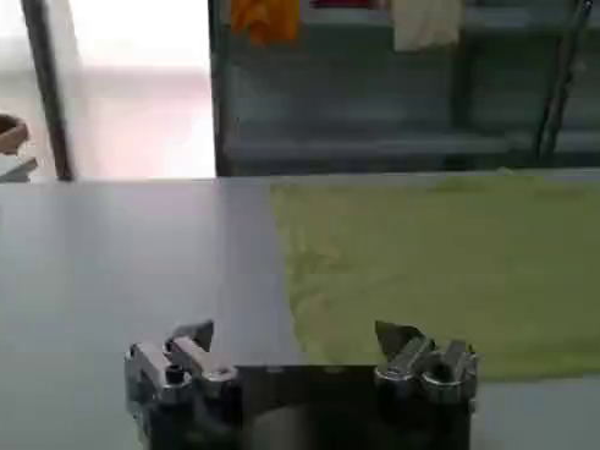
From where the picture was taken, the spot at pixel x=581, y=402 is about 0.249 m away.
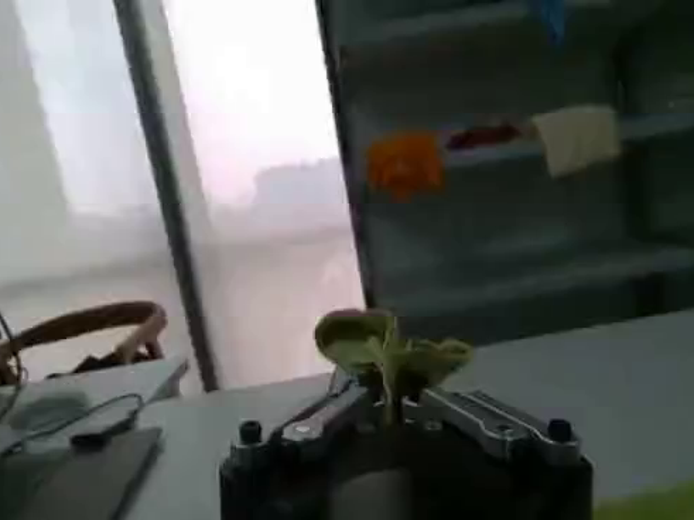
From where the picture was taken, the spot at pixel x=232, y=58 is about 1.725 m away.
